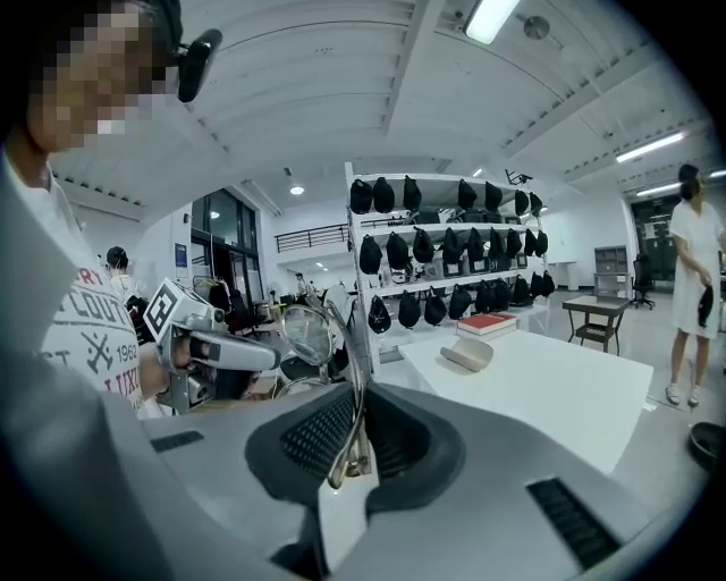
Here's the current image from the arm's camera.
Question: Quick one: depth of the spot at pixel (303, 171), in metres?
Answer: 4.451

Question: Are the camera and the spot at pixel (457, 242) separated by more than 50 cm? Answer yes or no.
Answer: Yes

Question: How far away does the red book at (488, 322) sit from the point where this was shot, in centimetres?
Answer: 66.8

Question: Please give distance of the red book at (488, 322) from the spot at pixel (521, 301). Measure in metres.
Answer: 0.995

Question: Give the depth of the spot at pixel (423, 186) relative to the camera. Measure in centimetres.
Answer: 123.6

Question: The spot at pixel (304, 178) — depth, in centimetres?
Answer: 479.8

